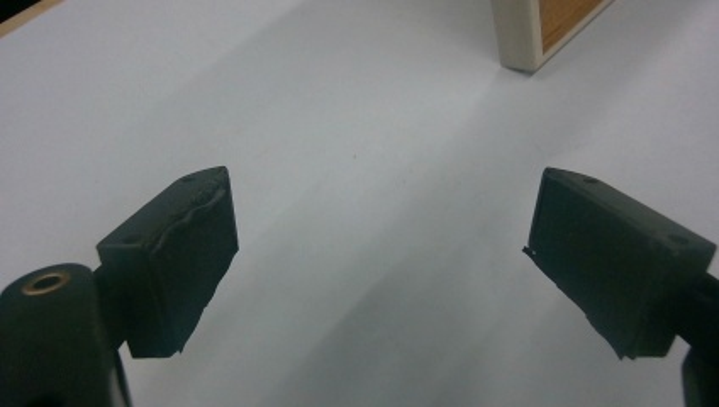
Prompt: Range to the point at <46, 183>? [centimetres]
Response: Approx. 20.4 cm.

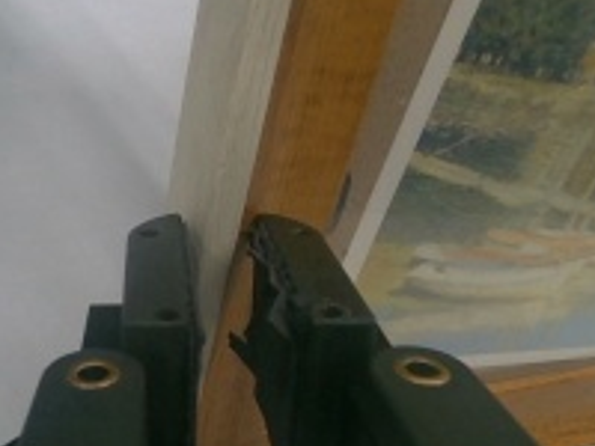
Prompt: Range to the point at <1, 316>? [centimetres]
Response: Approx. 16.4 cm.

